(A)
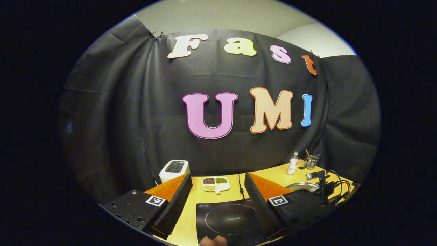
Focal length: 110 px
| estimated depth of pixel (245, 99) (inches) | 23.9 |
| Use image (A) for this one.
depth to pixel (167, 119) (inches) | 25.1 |
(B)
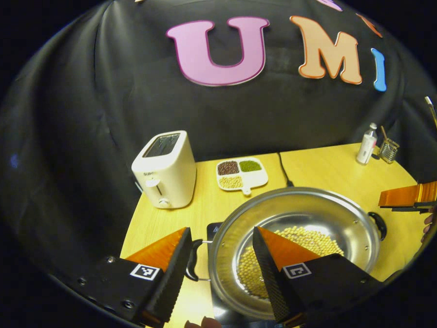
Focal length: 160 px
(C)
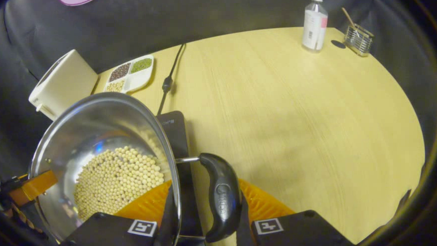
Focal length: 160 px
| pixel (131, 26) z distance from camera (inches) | 13.1 |
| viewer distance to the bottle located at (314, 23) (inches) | 10.6 |
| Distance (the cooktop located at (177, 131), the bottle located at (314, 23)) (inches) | 16.4 |
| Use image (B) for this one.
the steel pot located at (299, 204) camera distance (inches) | 10.2 |
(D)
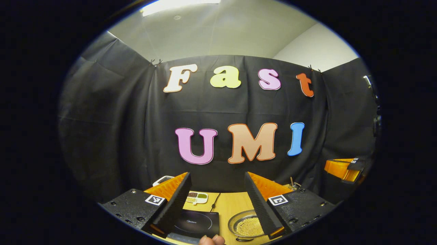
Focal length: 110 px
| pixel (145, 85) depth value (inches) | 31.4 |
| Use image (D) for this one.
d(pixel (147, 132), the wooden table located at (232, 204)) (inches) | 36.0 |
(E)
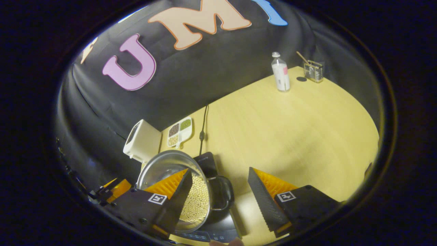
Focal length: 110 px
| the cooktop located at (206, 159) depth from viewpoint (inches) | 11.7 |
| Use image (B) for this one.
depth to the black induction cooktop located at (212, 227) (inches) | 11.8 |
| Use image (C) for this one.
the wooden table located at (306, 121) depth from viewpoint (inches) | 10.1 |
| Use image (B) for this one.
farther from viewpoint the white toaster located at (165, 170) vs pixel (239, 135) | pixel (239, 135) |
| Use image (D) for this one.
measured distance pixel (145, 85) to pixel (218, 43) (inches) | 63.3 |
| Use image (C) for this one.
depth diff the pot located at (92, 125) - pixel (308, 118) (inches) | -3.0 |
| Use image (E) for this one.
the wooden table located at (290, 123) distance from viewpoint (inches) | 11.8 |
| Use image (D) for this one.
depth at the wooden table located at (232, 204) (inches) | 21.5 |
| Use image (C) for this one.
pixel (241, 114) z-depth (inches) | 11.2 |
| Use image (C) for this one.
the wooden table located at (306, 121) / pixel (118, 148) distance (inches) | 12.2 |
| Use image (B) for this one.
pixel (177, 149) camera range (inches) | 14.9 |
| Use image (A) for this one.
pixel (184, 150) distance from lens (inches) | 26.3 |
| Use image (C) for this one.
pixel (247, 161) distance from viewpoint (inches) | 9.4 |
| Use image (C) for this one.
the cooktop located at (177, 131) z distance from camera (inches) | 8.7 |
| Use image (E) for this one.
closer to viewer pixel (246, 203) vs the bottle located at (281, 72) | pixel (246, 203) |
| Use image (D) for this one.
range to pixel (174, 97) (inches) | 30.7 |
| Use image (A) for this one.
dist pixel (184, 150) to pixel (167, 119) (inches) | 9.9 |
